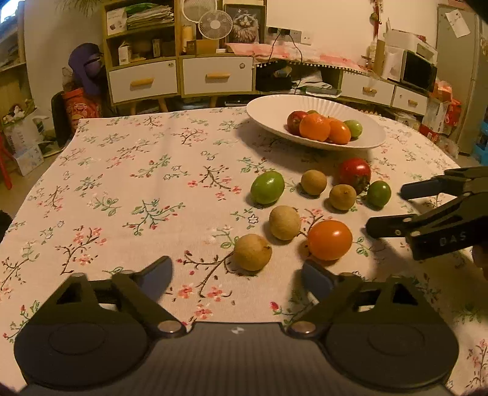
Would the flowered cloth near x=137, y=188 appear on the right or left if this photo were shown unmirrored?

Left.

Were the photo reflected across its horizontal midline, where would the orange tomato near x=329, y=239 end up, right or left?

Right.

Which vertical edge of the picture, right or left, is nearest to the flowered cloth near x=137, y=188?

Left.

